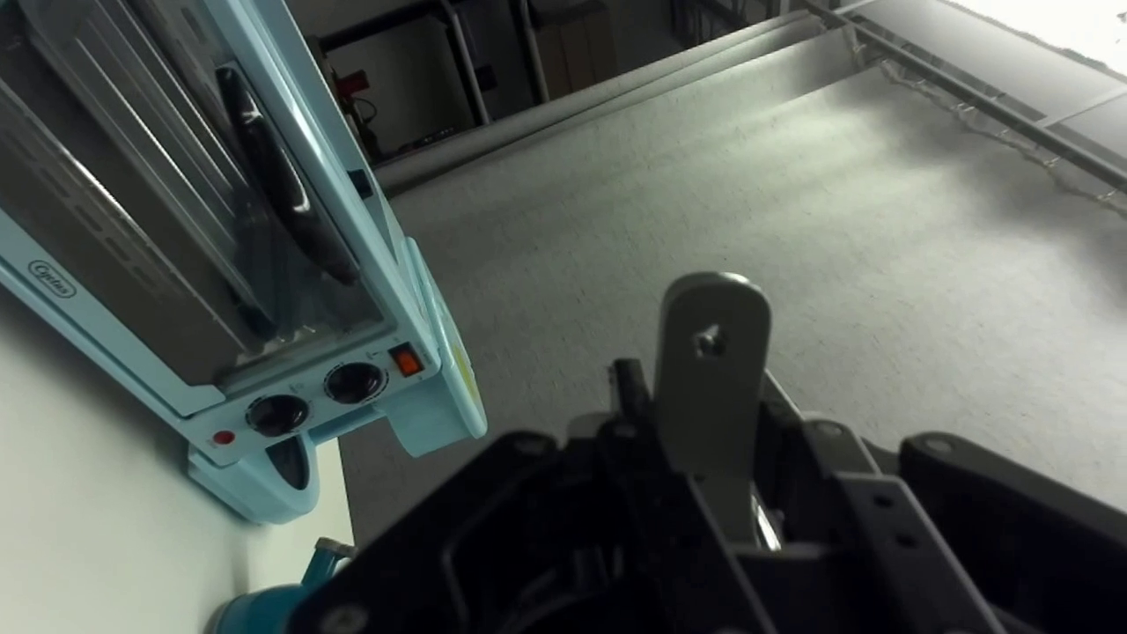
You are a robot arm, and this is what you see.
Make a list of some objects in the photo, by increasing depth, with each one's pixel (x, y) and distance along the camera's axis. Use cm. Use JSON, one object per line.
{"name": "light blue toaster oven", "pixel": [187, 198], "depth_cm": 39.9}
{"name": "cardboard box", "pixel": [575, 43], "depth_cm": 279.6}

